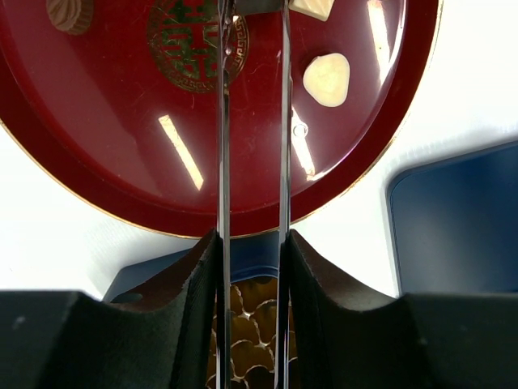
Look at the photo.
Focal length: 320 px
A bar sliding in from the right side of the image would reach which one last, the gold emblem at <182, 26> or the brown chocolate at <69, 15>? the brown chocolate
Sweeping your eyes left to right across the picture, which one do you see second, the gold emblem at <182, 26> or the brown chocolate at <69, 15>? the gold emblem
